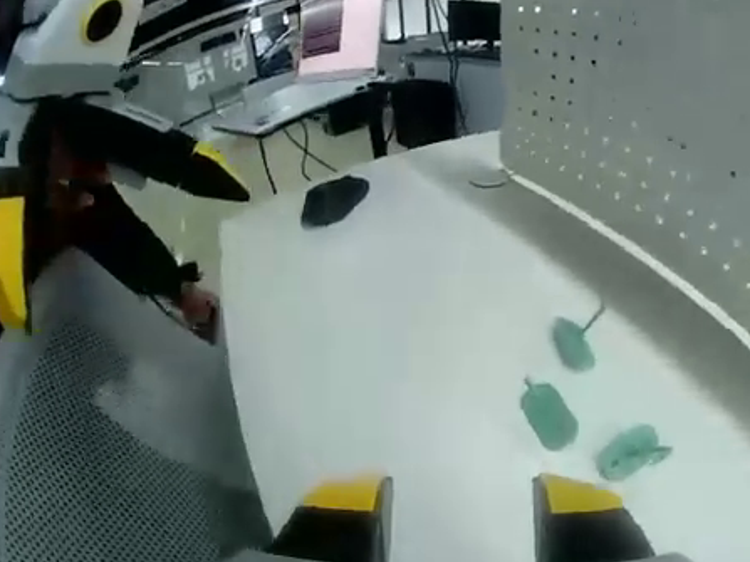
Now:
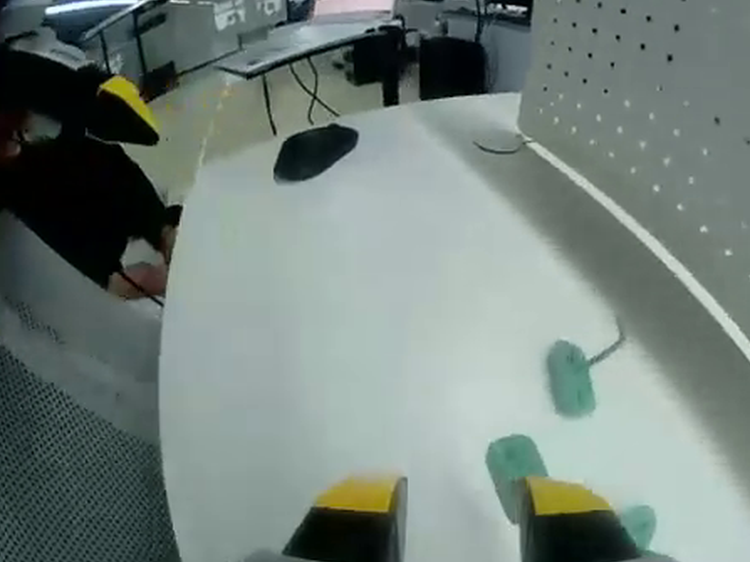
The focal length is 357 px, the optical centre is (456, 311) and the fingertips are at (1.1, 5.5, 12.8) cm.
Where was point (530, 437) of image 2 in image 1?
[552, 385]
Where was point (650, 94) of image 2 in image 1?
[606, 121]
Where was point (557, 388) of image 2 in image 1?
[563, 351]
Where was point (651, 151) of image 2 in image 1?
[612, 168]
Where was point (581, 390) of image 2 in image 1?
[582, 351]
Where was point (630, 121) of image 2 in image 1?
[592, 145]
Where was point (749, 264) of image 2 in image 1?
[720, 255]
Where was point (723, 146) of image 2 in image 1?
[677, 153]
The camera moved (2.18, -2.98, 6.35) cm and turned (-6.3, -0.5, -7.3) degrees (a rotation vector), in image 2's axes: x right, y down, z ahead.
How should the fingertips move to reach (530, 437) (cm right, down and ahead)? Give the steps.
Same point in image 1: (552, 385)
Lens distortion: small
Corrected for the turn = (552, 385) rotated by (6.3, 0.5, 7.3) degrees = (546, 357)
Shift in y = 357 - 437 = -80 px
Pixels from centre = 357 - 311 = 46 px
Depth = (focal length * move down - pixels from centre * move ahead) / shift = (357 * (-2.98) - 46 * 6.35) / (-80) = (-1063.86 - 292.1) / (-80) = -1355.96 / (-80) = 16.9 cm
Right of the camera: about 3.7 cm
Down from the camera: about 6.3 cm
From the fingertips = (right, down, depth) - fingertips = (3.7, 6.3, 16.9) - (1.1, 5.5, 12.8) = (2.6, 0.8, 4.1) cm
Between the fingers? no
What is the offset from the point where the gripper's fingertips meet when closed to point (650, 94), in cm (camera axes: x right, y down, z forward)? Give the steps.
Same point in image 1: (606, 121)
Lens distortion: too large to triangulate
Estimated depth: about 20.0 cm
Right of the camera: about 14.4 cm
Down from the camera: about -16.2 cm
From the fingertips = (right, down, depth) - fingertips = (14.4, -16.2, 20.0) - (1.1, 5.5, 12.8) = (13.3, -21.7, 7.2) cm
Between the fingers? no
